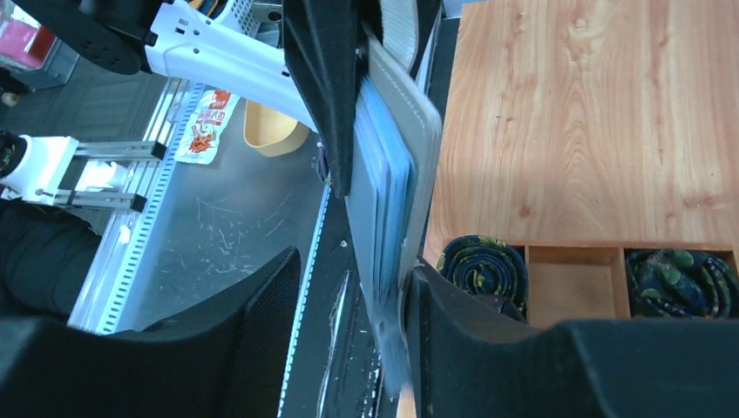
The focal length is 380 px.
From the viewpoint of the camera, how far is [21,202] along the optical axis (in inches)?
32.15

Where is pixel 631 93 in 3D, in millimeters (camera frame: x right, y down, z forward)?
(320, -136, 447)

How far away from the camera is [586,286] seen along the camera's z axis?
39.0 cm

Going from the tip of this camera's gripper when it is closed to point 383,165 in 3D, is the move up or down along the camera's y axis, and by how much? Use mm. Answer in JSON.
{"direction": "up", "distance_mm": 31}

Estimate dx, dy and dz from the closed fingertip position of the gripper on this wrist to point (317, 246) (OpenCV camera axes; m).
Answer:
(-0.062, 0.036, 0.379)

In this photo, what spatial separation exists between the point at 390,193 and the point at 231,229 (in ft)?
1.798

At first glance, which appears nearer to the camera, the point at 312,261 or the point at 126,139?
the point at 312,261

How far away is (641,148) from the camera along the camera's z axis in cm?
42.1

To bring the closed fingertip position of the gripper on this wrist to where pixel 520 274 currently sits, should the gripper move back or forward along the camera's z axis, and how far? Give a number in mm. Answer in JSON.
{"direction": "forward", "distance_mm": 221}

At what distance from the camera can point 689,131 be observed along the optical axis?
410 mm

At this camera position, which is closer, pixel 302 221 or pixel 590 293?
pixel 590 293

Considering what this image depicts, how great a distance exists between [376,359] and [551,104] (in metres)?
0.389

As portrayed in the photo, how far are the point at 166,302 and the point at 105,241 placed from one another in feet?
0.727

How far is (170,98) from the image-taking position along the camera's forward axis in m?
0.787

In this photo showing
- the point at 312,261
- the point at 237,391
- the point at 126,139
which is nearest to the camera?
the point at 237,391

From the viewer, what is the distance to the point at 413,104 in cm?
9.9

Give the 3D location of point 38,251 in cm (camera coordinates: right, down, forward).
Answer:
(-66.4, 9.0, 75.3)

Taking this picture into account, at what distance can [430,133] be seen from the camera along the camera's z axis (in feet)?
0.298

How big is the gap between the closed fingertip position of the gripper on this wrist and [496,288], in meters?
0.286

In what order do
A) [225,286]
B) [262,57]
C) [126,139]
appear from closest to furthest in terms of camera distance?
1. [262,57]
2. [225,286]
3. [126,139]

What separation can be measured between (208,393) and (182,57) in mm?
369

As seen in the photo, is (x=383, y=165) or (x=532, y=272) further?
(x=532, y=272)

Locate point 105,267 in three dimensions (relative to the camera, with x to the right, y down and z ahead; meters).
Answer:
(-0.475, 0.111, 0.676)

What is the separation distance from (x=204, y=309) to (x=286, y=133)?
22.14 inches

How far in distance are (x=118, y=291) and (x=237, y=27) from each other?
507 millimetres

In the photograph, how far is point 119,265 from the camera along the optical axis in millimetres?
664

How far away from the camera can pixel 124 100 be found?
2383 mm
